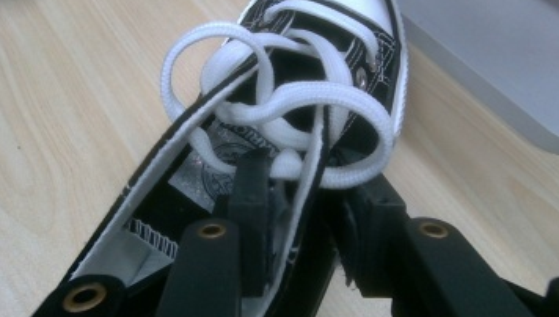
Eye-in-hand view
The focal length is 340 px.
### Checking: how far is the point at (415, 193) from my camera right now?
About 16.8 centimetres.

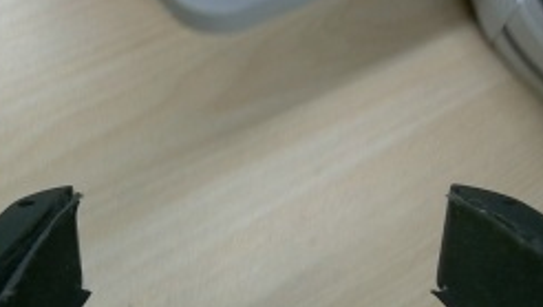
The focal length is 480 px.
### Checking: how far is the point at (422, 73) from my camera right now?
About 23.1 centimetres.

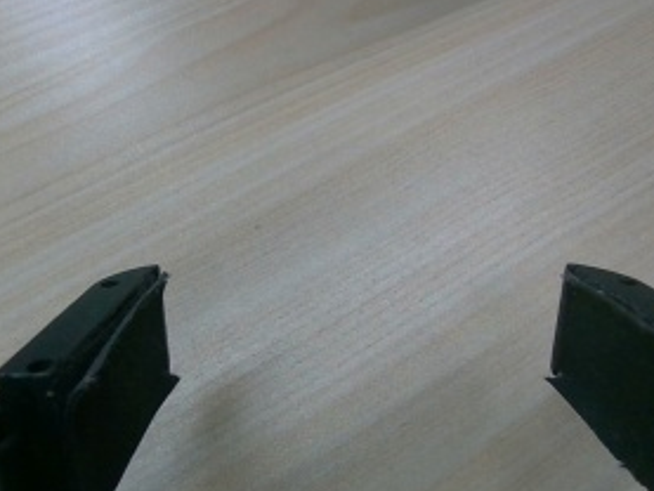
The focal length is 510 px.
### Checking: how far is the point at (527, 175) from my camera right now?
About 14.7 centimetres.

